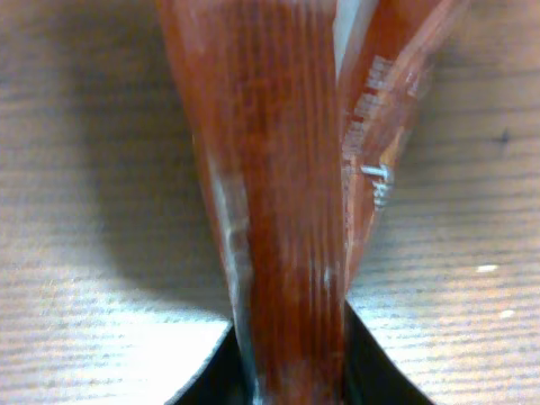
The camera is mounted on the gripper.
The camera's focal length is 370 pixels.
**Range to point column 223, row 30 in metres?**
0.063 m

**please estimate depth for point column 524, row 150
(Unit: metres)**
0.088 m

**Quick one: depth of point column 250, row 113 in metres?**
0.066 m

